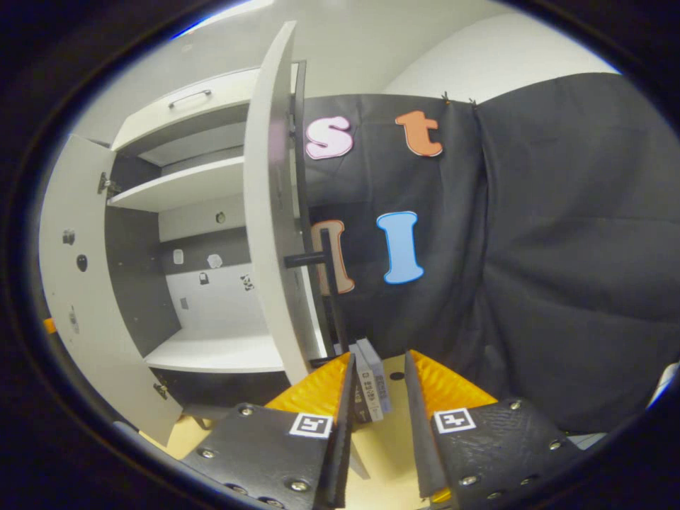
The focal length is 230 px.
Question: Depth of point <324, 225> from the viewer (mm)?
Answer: 501 mm

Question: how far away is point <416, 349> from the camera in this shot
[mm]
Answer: 539 mm

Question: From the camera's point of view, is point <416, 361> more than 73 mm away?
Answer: yes

